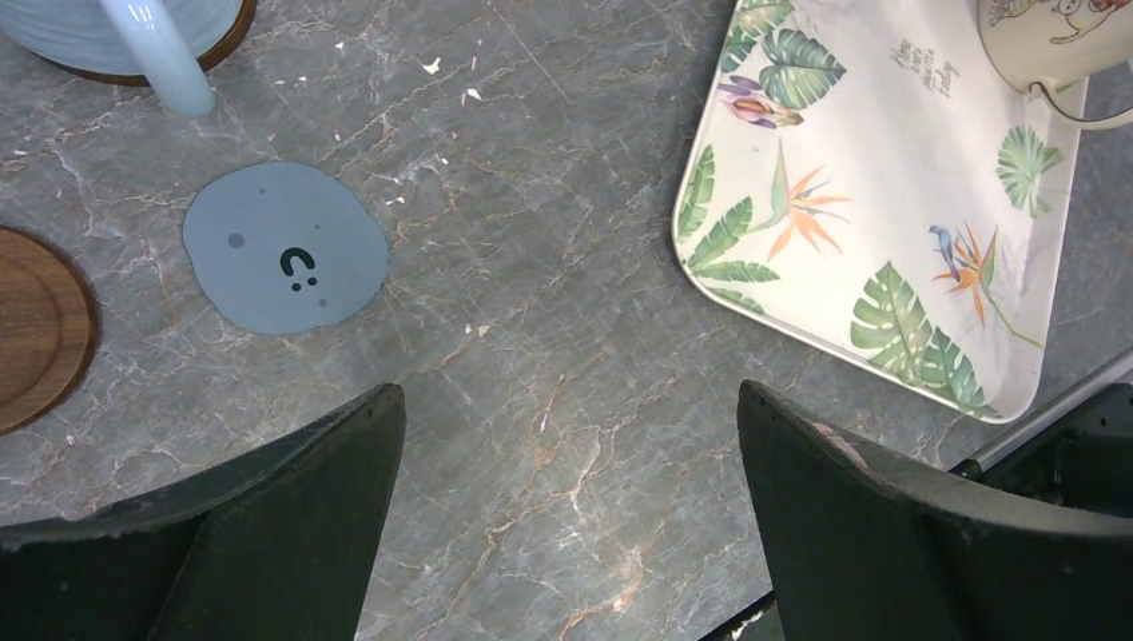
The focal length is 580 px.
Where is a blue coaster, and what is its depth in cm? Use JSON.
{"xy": [285, 239], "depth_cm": 27.3}
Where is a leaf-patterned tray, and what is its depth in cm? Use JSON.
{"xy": [875, 194], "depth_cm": 38.9}
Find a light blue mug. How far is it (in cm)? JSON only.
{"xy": [72, 36], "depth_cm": 22.1}
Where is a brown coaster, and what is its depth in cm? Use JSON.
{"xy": [48, 317], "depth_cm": 23.8}
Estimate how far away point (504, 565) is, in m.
0.29
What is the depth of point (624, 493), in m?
0.32
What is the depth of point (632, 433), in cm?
32.4
